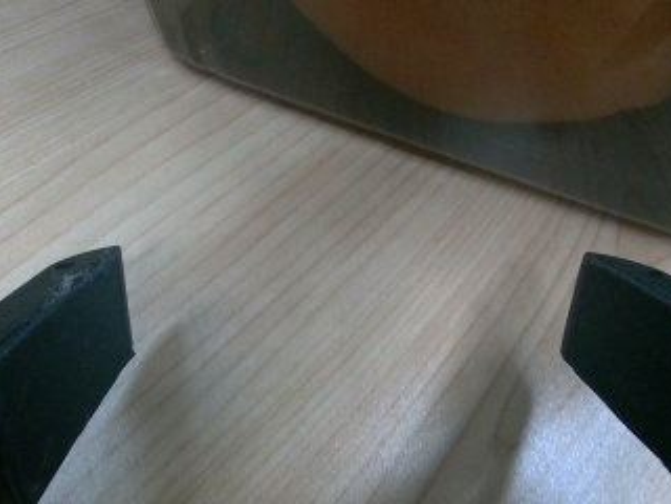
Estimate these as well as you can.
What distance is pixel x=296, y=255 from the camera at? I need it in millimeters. 117 millimeters
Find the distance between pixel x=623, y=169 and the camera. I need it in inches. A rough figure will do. 5 inches
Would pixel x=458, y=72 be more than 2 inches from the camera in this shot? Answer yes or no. Yes
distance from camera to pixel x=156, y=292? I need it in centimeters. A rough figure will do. 11 centimeters
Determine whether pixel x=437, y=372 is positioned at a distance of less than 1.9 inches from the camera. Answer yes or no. No
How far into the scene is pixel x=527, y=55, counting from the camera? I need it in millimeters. 100 millimeters
